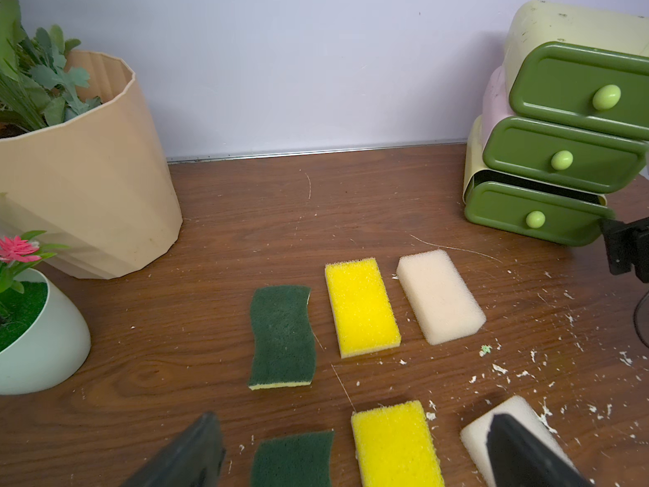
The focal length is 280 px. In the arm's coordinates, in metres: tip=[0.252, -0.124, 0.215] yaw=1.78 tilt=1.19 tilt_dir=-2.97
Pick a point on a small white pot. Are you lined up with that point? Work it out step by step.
Small white pot: pixel (44, 356)
Spot straight below the gripper: (331, 480)
Offset right in the picture ≈ -0.262 m
Offset up in the picture ≈ 0.077 m
Picture right, in the arm's axes = (cos(yaw), sin(yaw)) = (cos(1.78), sin(1.78)) = (-0.208, 0.978)
Picture up, in the arm's axes = (-sin(yaw), cos(yaw)) = (-0.978, -0.208)
Move = offset right · picture right + offset up · picture up = -0.262 · (-0.208, 0.978) + 0.077 · (-0.978, -0.208) = (-0.021, -0.272) m
Goal = tip + move = (0.252, -0.124) + (-0.021, -0.272) = (0.231, -0.396) m
Distance to move = √((-0.021)² + (-0.272)²) = 0.273 m
Lined up (within 0.02 m)? 0.273 ≥ 0.02, so no
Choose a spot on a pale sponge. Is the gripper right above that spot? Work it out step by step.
Pale sponge: pixel (450, 315)
Spot straight below the gripper: (331, 480)
Offset right in the picture ≈ 0.133 m
Offset up in the picture ≈ 0.147 m
Picture right, in the arm's axes = (cos(yaw), sin(yaw)) = (cos(1.78), sin(1.78)) = (-0.208, 0.978)
Picture up, in the arm's axes = (-sin(yaw), cos(yaw)) = (-0.978, -0.208)
Move = offset right · picture right + offset up · picture up = 0.133 · (-0.208, 0.978) + 0.147 · (-0.978, -0.208) = (-0.171, 0.099) m
Goal = tip + move = (0.252, -0.124) + (-0.171, 0.099) = (0.081, -0.025) m
Distance to move = √((-0.171)² + 0.099²) = 0.198 m
Lined up (within 0.02 m)? 0.198 ≥ 0.02, so no
